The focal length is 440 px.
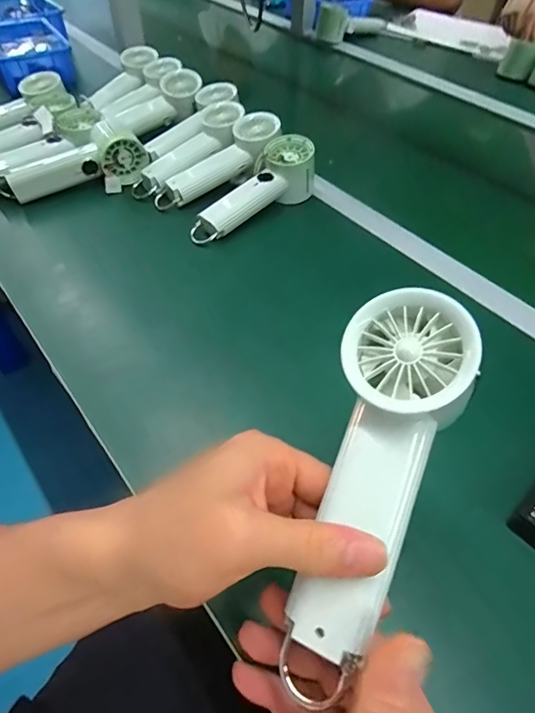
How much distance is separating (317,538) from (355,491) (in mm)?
35

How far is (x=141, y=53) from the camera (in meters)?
0.775

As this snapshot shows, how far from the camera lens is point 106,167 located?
583 millimetres

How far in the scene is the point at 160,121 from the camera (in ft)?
2.292

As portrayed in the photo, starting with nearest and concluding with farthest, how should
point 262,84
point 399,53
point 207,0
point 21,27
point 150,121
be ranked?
point 150,121 → point 21,27 → point 399,53 → point 262,84 → point 207,0

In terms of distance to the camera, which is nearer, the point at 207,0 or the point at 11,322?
the point at 11,322

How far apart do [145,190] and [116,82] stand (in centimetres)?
31.2

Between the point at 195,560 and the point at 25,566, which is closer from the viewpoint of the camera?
the point at 195,560

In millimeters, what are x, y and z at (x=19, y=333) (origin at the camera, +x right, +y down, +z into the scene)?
(-754, -69, 1331)

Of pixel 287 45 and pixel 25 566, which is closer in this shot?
pixel 25 566

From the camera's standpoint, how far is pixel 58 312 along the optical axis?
0.478 m

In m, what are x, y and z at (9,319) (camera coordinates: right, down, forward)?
(-0.771, -0.110, 1.308)

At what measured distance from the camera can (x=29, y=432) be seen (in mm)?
1417

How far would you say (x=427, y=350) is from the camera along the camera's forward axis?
0.209m

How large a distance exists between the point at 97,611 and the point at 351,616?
134 mm

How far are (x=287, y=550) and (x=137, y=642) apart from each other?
0.361 metres

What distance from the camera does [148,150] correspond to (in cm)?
62.7

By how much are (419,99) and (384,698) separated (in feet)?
3.928

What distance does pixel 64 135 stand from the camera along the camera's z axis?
604 mm

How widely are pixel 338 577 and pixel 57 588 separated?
140 millimetres

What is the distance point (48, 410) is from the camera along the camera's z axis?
1419 millimetres

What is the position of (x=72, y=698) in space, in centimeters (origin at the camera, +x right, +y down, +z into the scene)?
(-18.4, 32.3, 41.3)

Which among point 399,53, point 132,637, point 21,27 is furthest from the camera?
point 399,53
